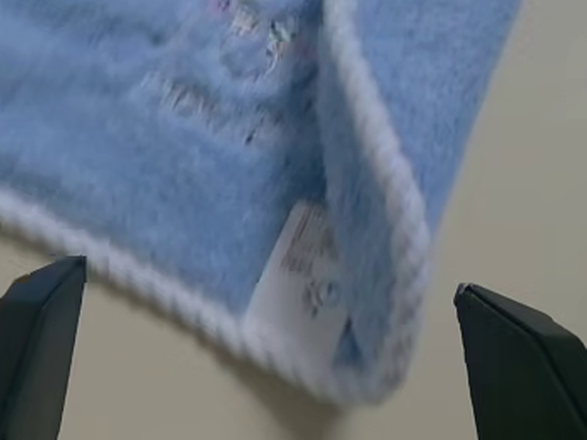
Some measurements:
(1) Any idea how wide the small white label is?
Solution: 0.020 metres.
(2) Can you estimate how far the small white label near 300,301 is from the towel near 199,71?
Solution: 0.068 metres.
